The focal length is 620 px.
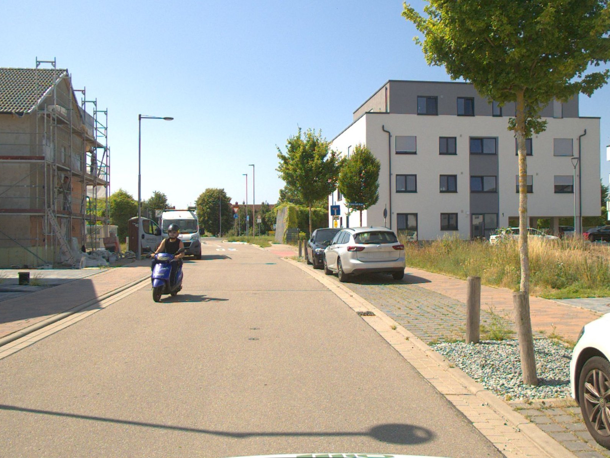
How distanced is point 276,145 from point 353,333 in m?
22.6

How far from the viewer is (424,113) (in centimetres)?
4787

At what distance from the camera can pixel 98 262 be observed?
26501 millimetres

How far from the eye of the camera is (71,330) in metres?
9.44

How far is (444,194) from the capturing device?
157 ft

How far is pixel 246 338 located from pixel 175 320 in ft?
6.93

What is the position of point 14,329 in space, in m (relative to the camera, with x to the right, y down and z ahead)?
(-4.26, 1.41, 9.09)

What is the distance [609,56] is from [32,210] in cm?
2265

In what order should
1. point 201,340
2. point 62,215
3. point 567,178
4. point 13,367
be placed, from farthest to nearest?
point 567,178, point 62,215, point 201,340, point 13,367

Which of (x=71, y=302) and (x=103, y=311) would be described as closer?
(x=103, y=311)

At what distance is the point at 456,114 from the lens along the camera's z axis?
158ft

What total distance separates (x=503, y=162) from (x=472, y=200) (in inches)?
153

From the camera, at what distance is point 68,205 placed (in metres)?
28.6

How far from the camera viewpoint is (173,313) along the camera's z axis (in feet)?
36.5

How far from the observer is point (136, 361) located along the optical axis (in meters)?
7.20

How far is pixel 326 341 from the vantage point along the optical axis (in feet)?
28.4

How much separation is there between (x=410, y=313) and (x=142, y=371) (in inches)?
226

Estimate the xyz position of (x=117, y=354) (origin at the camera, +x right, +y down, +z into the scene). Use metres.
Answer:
(-2.31, 1.47, 7.62)

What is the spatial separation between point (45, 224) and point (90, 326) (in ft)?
65.9

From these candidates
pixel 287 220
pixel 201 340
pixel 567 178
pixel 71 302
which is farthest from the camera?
pixel 287 220

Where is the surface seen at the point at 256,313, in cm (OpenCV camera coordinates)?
(-89, 149, 1134)

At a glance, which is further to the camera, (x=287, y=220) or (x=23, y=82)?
(x=287, y=220)

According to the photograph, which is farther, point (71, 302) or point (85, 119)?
point (85, 119)
